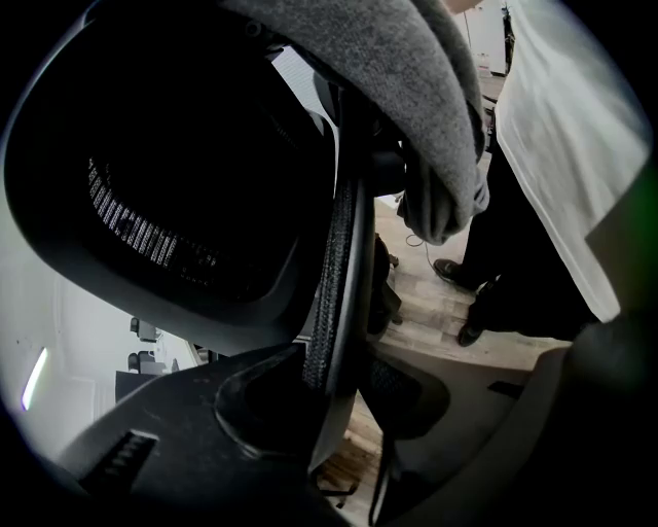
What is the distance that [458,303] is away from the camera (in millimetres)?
847

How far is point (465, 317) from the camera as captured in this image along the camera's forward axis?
799 millimetres

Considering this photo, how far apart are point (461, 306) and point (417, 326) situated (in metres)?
0.326

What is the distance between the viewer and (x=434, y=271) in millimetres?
983

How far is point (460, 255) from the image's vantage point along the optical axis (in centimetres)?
91.9

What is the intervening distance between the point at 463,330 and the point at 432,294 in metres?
0.315

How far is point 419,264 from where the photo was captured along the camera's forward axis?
1044 mm

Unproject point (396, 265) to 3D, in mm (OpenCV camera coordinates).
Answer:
(502, 9, 1115)

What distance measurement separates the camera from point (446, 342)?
31.56 inches

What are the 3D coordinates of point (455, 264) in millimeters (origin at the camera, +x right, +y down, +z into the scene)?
(854, 1, 882)

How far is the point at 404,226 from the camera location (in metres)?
1.187

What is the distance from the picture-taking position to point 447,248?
0.978 metres

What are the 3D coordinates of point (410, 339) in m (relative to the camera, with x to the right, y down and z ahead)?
(0.543, 0.505, 0.914)

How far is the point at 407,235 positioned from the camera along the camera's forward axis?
3.787 feet
